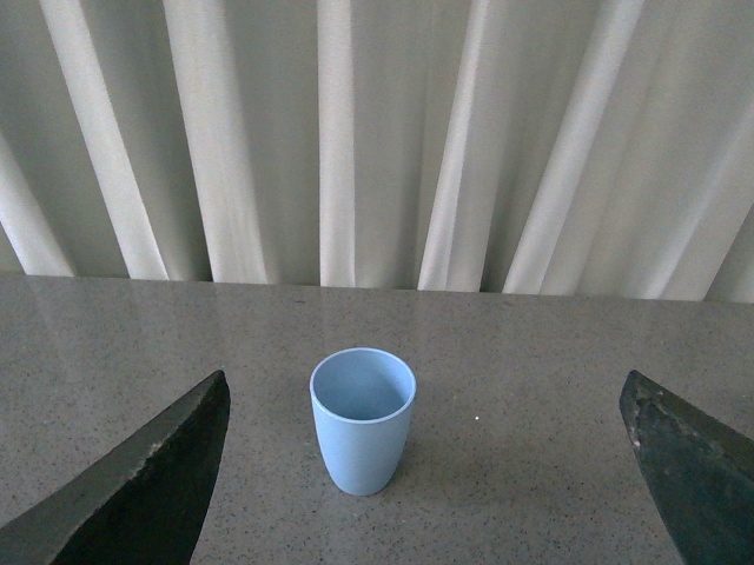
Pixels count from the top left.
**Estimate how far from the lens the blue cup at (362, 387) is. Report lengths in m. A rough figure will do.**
Depth: 0.39m.

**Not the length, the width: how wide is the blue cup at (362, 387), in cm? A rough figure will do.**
Approximately 7cm.

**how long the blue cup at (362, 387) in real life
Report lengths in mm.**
It comes to about 117mm.

